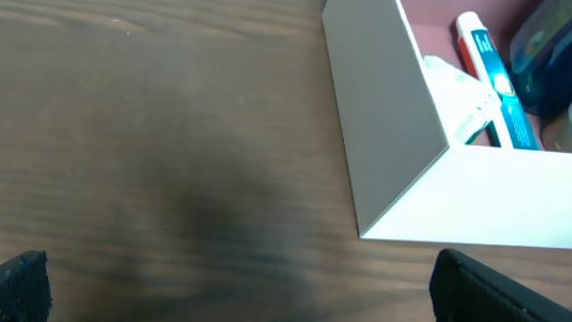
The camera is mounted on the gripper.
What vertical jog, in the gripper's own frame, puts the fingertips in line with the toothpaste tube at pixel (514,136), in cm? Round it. It's 4cm down in the gripper's frame.
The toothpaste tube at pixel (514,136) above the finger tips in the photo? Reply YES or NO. YES.
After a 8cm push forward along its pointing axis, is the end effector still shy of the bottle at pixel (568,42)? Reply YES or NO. YES
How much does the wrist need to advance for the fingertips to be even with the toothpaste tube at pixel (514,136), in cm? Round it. About 16cm, forward only.
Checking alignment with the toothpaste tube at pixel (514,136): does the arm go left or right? Pretty sure it's right.
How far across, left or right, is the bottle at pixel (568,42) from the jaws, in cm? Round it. About 21cm to the right, I think.
